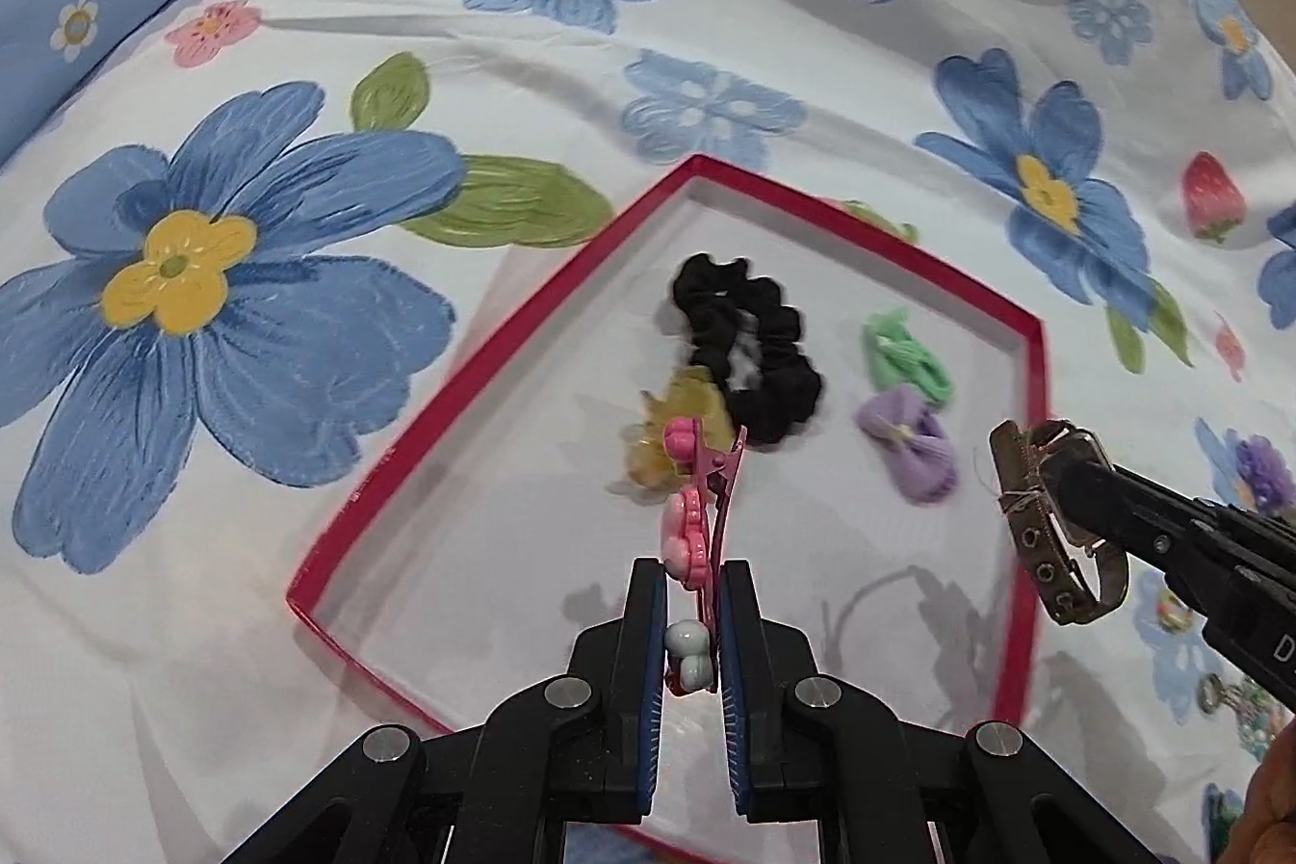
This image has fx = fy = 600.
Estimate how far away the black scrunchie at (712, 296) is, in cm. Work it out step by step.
Physical span ≈ 8.6 cm
Opposite edges: (690, 258), (803, 423)
Span in pixels = √((803 − 690)² + (423 − 258)²) = 200 px
Depth = focal length × physical span / span in pixels = 600 × 8.6 / 200 = 25.8 cm
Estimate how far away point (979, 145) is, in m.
0.410
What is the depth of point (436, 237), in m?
0.236
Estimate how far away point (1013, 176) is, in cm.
41.5
